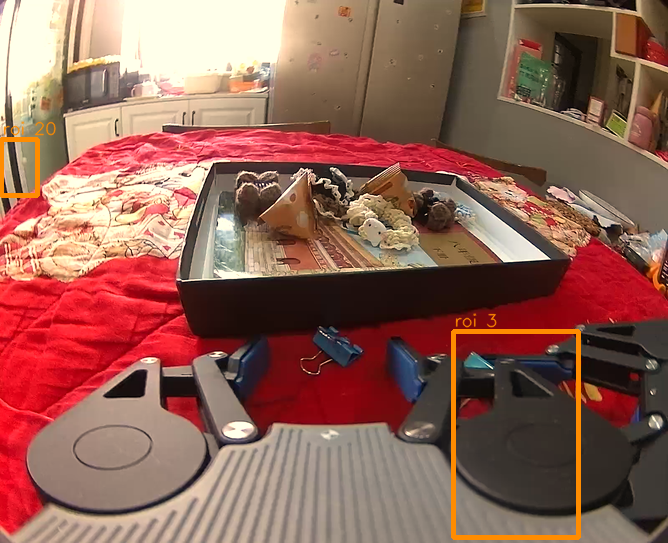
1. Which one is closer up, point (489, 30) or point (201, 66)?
point (489, 30)
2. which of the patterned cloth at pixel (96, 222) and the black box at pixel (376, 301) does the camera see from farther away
patterned cloth
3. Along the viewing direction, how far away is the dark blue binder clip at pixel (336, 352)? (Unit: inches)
6.5
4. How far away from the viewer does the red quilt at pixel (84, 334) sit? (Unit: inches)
5.7
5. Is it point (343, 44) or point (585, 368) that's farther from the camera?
point (343, 44)
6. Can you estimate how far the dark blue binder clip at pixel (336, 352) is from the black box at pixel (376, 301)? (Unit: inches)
1.5
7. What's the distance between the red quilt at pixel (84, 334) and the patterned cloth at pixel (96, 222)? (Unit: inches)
6.6
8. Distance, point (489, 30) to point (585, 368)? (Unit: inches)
67.6
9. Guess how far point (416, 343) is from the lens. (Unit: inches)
7.2
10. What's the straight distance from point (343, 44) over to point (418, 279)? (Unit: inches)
57.2
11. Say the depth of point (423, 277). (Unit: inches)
7.2
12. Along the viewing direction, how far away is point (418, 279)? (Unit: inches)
7.2
